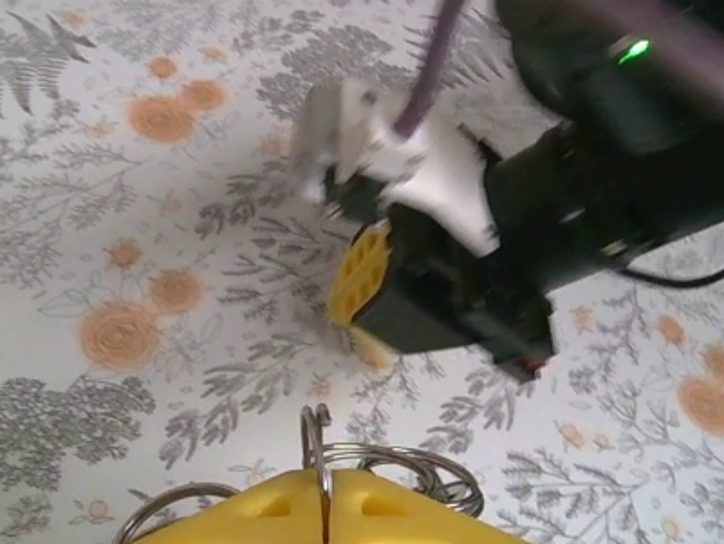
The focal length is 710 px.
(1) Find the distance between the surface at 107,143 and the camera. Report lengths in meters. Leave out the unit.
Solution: 0.44
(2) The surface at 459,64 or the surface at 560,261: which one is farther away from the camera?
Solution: surface at 459,64
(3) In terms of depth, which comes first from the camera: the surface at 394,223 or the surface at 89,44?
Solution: surface at 394,223
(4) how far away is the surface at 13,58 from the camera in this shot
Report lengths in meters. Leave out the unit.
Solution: 0.46
